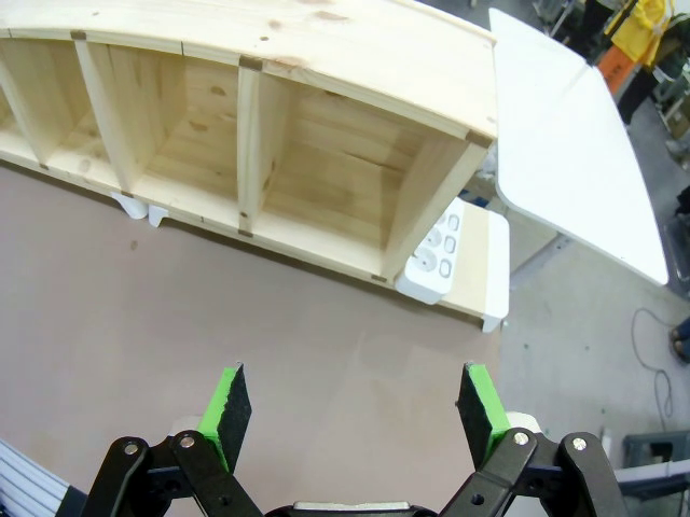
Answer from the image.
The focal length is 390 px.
deeper object, pixel (626, 417) vs pixel (460, 49) ... Pixel (626, 417).
distance camera to pixel (577, 35) ... 2879 mm.
pixel (42, 171) depth estimate ... 489 mm.
depth of pixel (493, 94) ... 314 mm.
pixel (165, 143)/pixel (507, 385) farther from lens ... Pixel (507, 385).
pixel (42, 171) to pixel (507, 385) dist ... 1714 mm.
